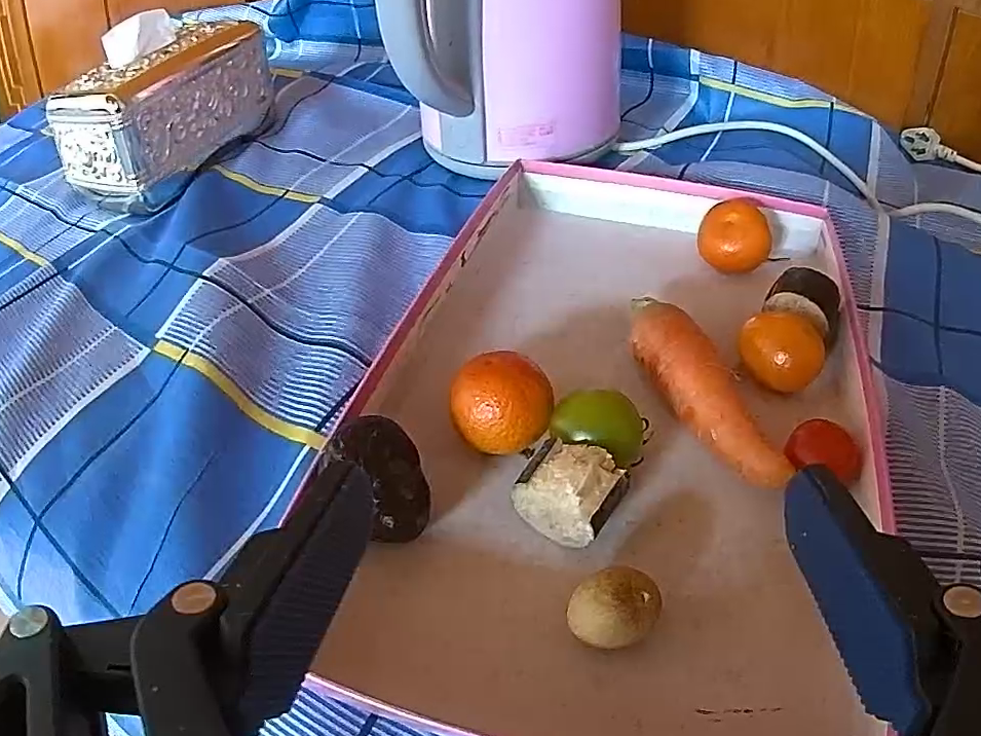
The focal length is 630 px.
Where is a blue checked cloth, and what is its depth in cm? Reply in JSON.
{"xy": [106, 398], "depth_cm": 23.8}
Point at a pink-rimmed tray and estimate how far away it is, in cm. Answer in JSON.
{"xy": [448, 634], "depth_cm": 17.3}
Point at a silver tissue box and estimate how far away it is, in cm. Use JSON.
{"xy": [134, 129], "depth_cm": 34.3}
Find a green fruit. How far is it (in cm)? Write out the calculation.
Pixel: (602, 416)
Edges: (559, 402), (643, 440)
Span in pixels = sqrt((643 - 559)^2 + (440 - 402)^2) = 92 px
True span: about 3.3 cm
Distance from the camera = focal length * true span / span in pixels = 630 * 3.3 / 92 = 22.6 cm
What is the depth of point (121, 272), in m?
0.32
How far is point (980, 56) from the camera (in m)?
0.44
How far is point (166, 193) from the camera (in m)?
0.39
